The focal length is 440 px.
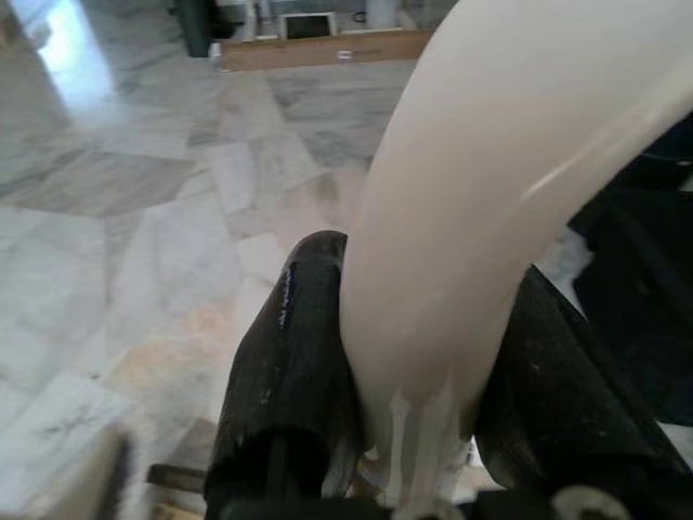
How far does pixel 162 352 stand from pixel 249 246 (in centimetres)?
33.3

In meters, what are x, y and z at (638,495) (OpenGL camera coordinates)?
(0.049, -0.040, -0.073)

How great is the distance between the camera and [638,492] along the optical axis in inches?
2.89

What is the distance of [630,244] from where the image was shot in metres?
0.807

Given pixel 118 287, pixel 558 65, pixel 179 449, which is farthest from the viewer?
pixel 118 287

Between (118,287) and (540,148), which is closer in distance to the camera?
(540,148)

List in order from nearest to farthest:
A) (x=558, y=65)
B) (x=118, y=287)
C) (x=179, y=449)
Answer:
(x=558, y=65)
(x=179, y=449)
(x=118, y=287)

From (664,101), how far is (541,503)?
0.215 feet

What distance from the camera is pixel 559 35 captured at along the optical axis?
0.215 feet

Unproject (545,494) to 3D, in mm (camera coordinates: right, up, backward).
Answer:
(36, -43, -78)

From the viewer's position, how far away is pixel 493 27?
7.3 cm

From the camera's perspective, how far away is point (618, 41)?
0.062m

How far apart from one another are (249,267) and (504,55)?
1.023 meters

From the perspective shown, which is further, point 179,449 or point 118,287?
point 118,287

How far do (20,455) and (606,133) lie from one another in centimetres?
100.8

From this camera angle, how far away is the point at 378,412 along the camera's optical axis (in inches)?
2.72

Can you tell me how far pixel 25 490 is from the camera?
0.741 m

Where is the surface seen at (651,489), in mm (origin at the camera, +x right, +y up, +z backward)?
(51, -39, -73)

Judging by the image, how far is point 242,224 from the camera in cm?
116.9

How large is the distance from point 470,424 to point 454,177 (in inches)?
1.71

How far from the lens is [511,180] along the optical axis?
0.249 feet

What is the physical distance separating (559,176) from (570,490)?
0.055 meters

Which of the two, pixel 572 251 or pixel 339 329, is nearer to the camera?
pixel 339 329
